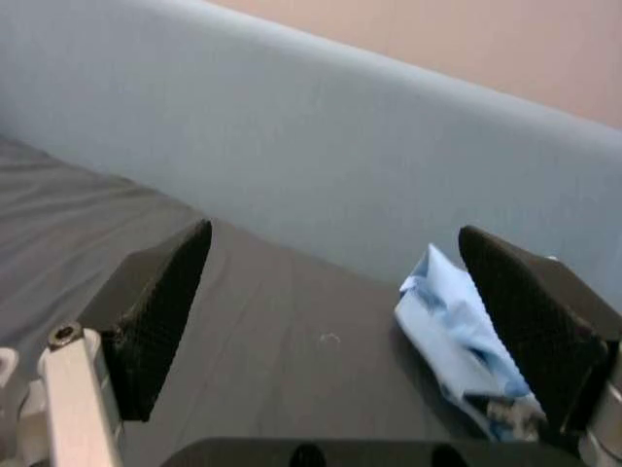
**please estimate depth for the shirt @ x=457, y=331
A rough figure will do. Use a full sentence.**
The camera sees the shirt @ x=457, y=331 at a depth of 17 in.

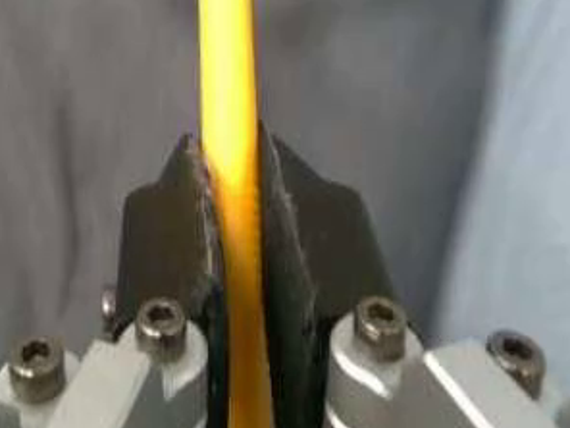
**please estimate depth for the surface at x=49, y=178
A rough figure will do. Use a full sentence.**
The camera sees the surface at x=49, y=178 at a depth of 8 in.

